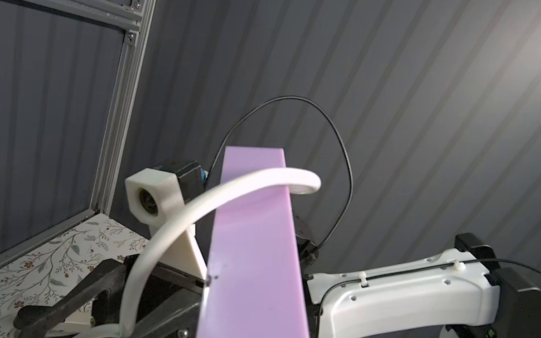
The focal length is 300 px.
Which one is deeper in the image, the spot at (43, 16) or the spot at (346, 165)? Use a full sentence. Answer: From the camera's viewpoint, the farther of the spot at (346, 165) and the spot at (43, 16) is the spot at (346, 165).
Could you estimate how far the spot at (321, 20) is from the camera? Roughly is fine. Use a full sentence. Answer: Seen from the camera, the spot at (321, 20) lies at a depth of 622 mm.
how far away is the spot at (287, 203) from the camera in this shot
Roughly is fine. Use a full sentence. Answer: The depth of the spot at (287, 203) is 124 mm.
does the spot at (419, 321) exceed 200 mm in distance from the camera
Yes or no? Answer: Yes
